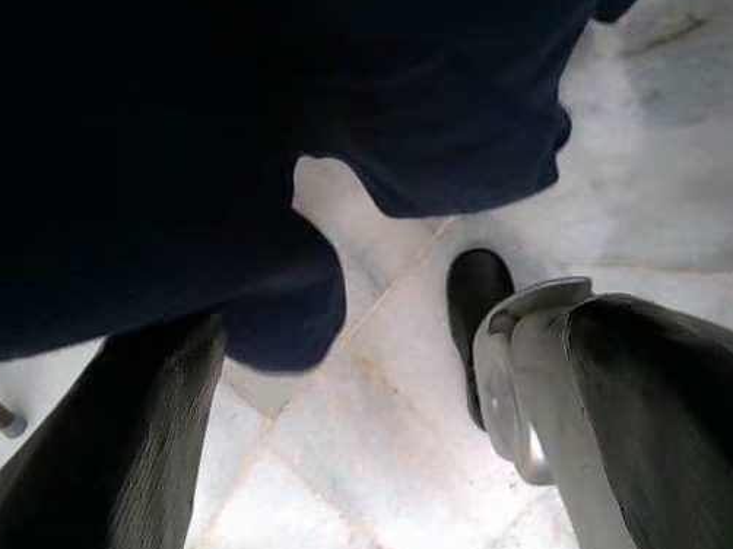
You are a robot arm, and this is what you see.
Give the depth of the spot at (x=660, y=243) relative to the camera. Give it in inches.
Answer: 23.1
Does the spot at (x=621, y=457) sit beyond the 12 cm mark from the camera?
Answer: no
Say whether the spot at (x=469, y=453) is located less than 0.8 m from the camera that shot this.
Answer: yes
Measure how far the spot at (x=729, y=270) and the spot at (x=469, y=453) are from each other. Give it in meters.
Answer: 0.312
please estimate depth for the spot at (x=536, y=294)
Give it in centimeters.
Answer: 35.4
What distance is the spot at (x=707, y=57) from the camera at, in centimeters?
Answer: 57.2
